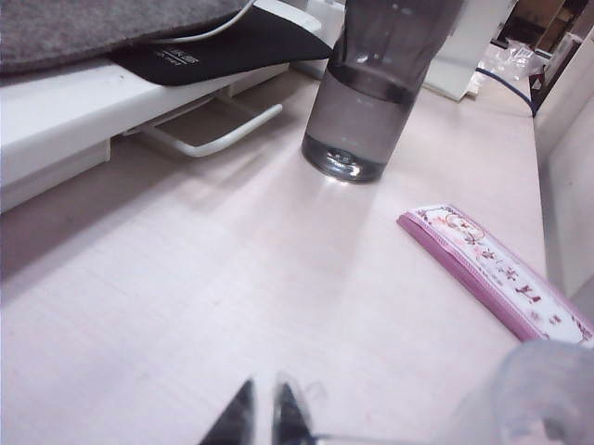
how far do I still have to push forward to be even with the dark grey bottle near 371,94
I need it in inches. 9.0
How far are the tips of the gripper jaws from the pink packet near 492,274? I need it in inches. 8.3
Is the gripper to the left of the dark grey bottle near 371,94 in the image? Yes.
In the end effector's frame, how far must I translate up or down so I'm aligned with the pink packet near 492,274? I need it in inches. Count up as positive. -3.0
